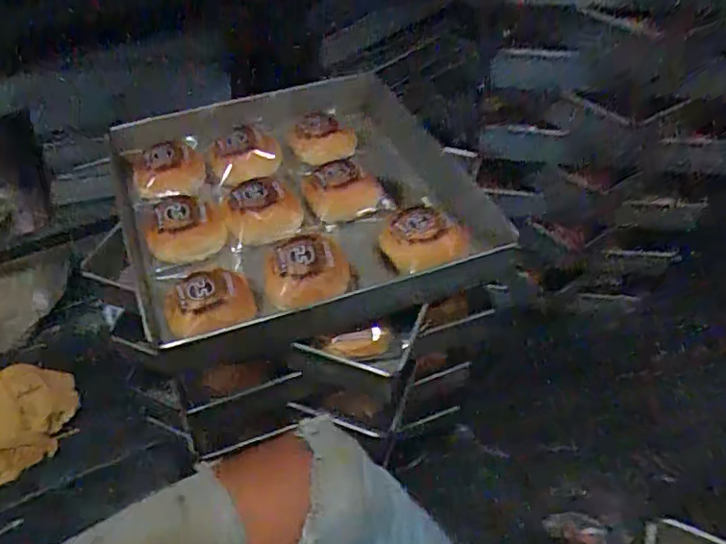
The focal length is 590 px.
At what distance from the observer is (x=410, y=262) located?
0.659 m

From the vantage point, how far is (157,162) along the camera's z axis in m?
0.745

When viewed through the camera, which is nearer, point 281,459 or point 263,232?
point 281,459

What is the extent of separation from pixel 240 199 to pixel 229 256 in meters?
0.075

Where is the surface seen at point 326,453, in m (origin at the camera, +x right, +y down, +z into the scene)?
(-0.031, 0.151, 0.489)

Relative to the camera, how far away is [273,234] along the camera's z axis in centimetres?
73.2

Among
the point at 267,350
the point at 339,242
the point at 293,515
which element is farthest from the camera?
the point at 339,242

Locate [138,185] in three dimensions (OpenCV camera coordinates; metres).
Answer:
(-0.309, -0.119, 0.783)

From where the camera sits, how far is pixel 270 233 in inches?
28.92

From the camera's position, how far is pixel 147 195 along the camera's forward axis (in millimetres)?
785

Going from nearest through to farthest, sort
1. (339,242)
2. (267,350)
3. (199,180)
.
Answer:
(267,350)
(339,242)
(199,180)

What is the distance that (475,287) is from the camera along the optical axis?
69.0cm

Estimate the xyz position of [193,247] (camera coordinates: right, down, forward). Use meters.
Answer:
(-0.203, -0.030, 0.686)

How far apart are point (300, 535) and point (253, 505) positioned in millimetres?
47

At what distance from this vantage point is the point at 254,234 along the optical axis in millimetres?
723

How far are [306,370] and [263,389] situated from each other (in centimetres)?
5.6

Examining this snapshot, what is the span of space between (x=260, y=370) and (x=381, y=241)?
8.01 inches

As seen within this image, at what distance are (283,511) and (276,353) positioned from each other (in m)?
0.200

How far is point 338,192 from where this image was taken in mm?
716

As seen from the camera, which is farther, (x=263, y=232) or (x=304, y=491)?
(x=263, y=232)

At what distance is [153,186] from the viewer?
797mm

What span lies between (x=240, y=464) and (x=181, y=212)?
1.115ft
